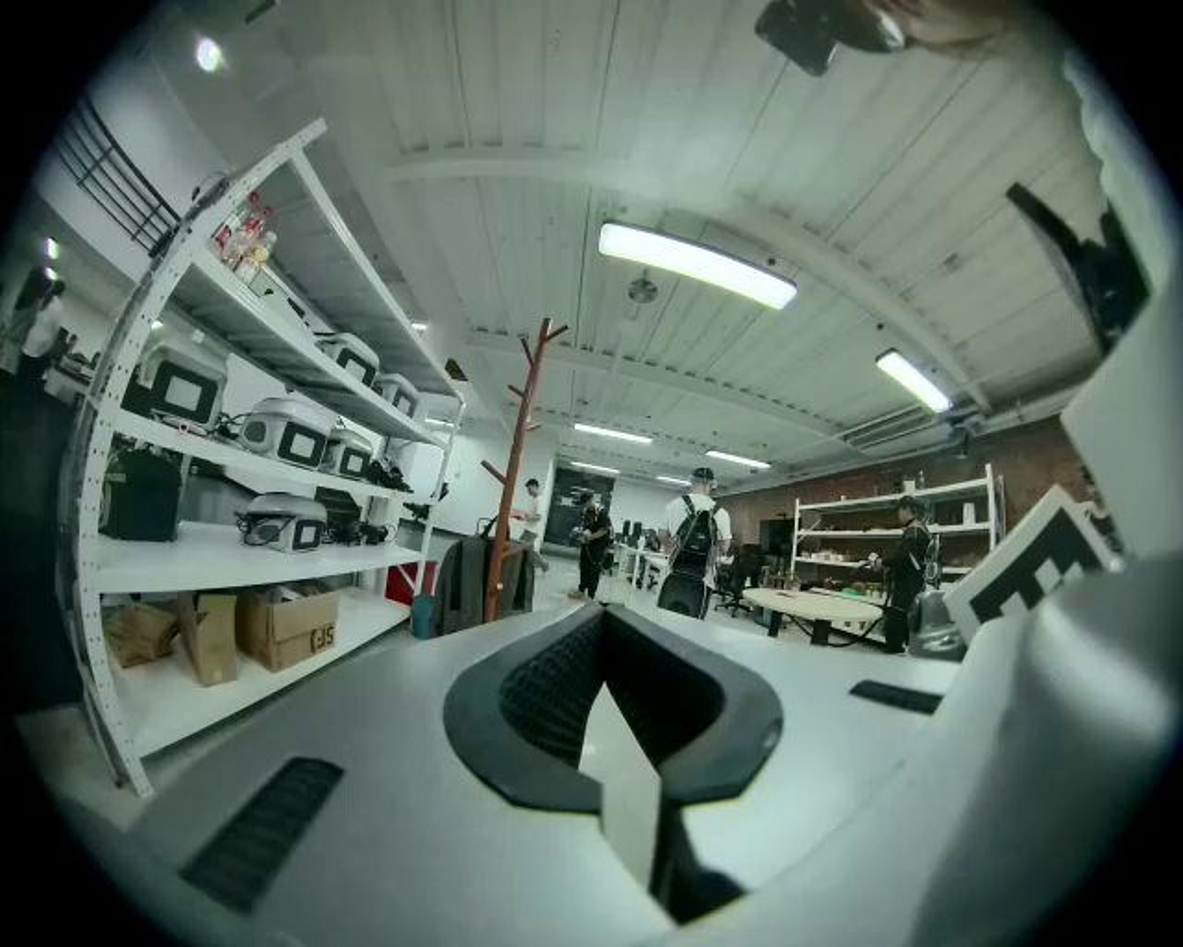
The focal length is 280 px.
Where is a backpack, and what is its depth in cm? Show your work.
Pixel: (695, 537)
Endpoints: (689, 570), (701, 510)
Span in pixels = sqrt((701 - 689)**2 + (570 - 510)**2) = 61 px
Real span ~ 39.1 cm
Depth = focal length * real span / span in pixels = 280 * 39.1 / 61 = 179.5 cm
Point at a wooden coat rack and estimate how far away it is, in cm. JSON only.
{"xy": [548, 337], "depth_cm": 84.7}
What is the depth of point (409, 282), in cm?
166.5
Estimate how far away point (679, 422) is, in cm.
412.7
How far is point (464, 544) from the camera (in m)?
0.71
